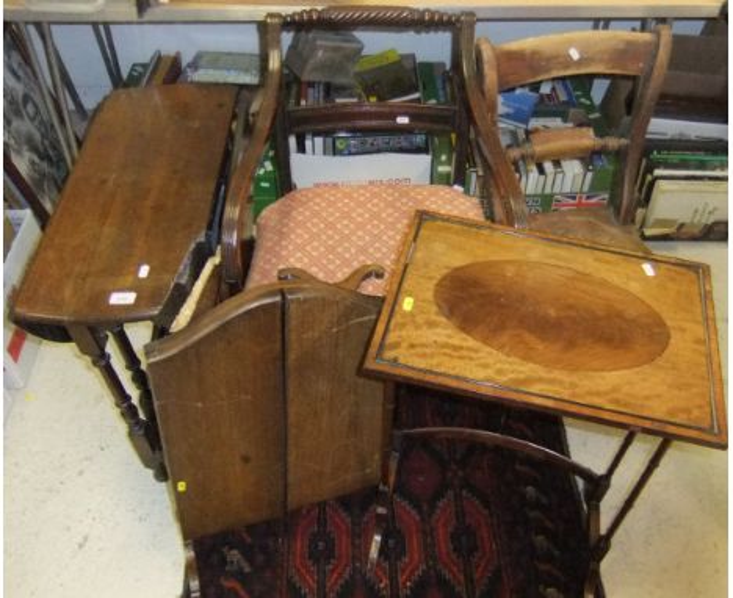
Estimate, in the real 3D scene, the distance from the wooden chair at pixel column 337, row 122 to the oak gateleg side table at pixel column 130, row 232. [metres] Number only. 0.54
farther from camera: the oak gateleg side table at pixel column 130, row 232 or the white box at pixel column 361, row 169? white box
i need the depth for the inlaid table top at pixel column 553, row 329
[metres] Number only. 1.87
Is the wooden chair at pixel column 337, row 122 less than 1.1 m out from the lens? no
depth from camera for the spot at column 544, row 435
[metres] Number only. 2.62
is the spot at column 299, row 340 further away than 1.2 m from cam yes
Need to know the nearer one: the spot at column 104, row 428 or the spot at column 350, row 371. spot at column 350, row 371
I'd like to know the distance between the inlaid table top at pixel column 553, row 329 and the white box at pixel column 361, row 169. [metres] Number only. 1.18
